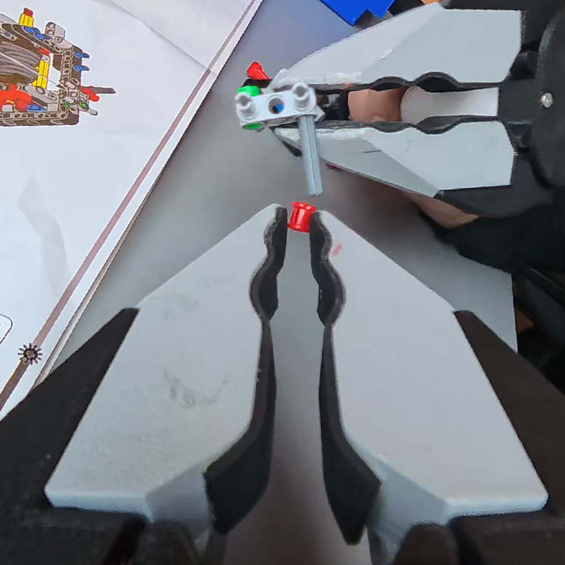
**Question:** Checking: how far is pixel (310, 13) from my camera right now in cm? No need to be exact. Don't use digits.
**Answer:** forty-nine centimetres

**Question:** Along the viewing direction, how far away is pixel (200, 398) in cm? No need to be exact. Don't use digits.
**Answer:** eight centimetres

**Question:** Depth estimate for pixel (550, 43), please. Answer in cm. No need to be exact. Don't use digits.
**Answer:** nineteen centimetres

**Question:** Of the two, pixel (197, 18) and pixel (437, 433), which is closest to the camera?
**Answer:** pixel (437, 433)

